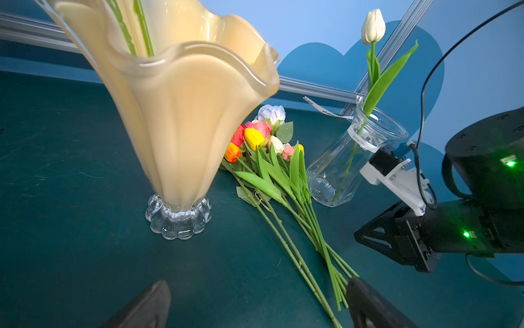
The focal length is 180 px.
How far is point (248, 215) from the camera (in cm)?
30.5
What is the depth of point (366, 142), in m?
0.300
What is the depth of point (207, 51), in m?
0.091
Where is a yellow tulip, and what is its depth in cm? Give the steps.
Position in the image: (253, 137)
Opposite edges: (246, 128), (259, 145)
Size in the image = √((259 - 246)² + (145 - 128)²) = 21 px
Physical size ≈ 4.0 cm
Distance from the camera = focal length · physical size / size in the image = 180 · 4.0 / 21 = 34.3 cm
